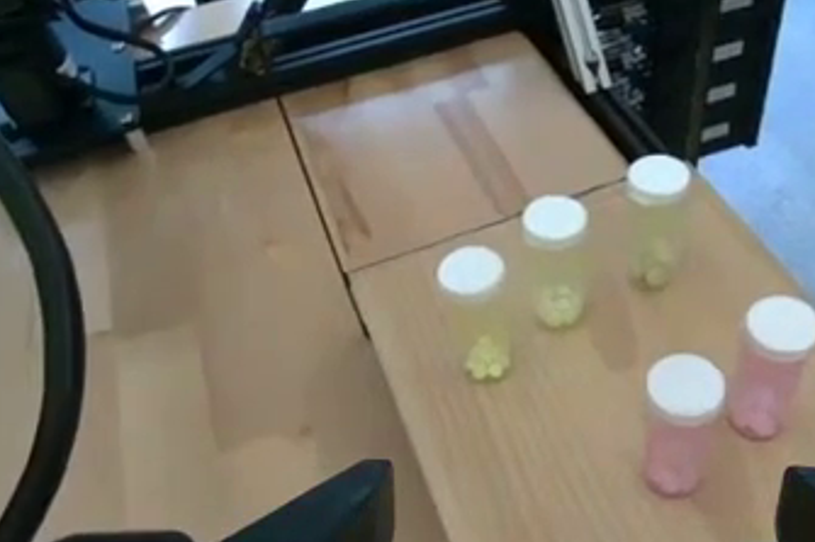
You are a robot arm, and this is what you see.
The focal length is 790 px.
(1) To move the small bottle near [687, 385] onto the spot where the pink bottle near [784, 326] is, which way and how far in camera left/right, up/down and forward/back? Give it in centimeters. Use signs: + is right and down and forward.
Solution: (3.8, -2.1, 1.3)
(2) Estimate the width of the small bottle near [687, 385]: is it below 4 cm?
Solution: yes
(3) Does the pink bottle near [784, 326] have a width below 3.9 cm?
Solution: yes
